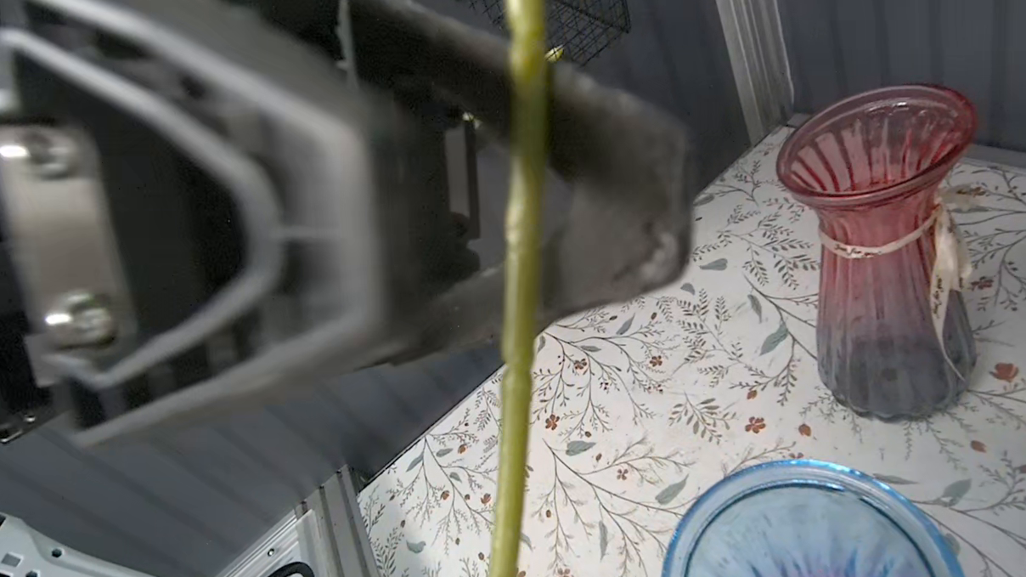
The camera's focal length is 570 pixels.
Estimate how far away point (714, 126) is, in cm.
78.1
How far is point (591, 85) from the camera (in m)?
0.064
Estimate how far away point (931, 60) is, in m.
0.579
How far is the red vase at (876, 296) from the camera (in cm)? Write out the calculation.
Actual size ≈ 21.9 cm
Edge pixels: (876, 90), (876, 418)
Size in the image = 418 - 90 = 328 px
Distance from the camera = focal length × actual size / size in the image = 570 × 21.9 / 328 = 38.1 cm
